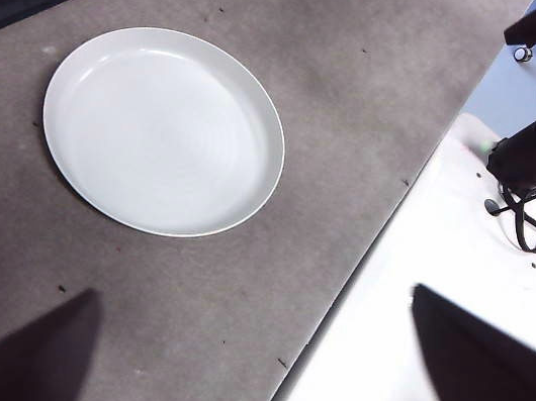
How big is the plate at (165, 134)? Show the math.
True size ≈ 18.7 cm
Opposite edges: (48, 87), (279, 176)
Size in the image = sqrt((279 - 48)^2 + (176 - 87)^2) = 248 px
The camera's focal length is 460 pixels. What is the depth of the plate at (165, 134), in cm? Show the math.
Distance = focal length * true size / size in the image = 460 * 18.7 / 248 = 34.7 cm
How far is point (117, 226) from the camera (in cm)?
32.7
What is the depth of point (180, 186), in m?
0.355
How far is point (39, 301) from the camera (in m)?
0.288
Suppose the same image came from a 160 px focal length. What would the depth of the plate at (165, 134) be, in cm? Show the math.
Distance = focal length * true size / size in the image = 160 * 18.7 / 248 = 12.1 cm
